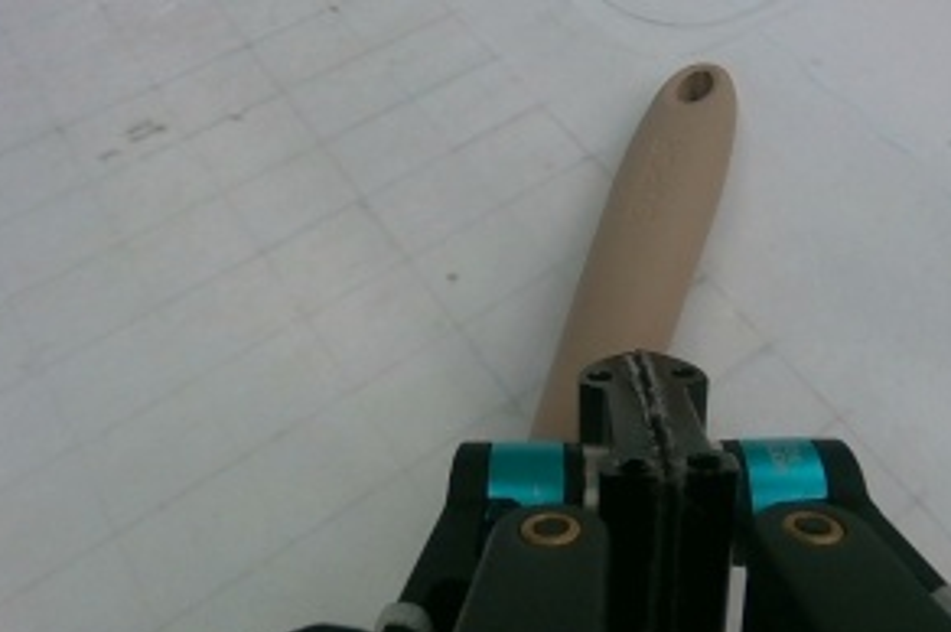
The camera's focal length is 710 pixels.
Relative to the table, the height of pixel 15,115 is 0.000 m.
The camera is 0.123 m above the table.
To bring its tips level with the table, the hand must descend 0.018 m.
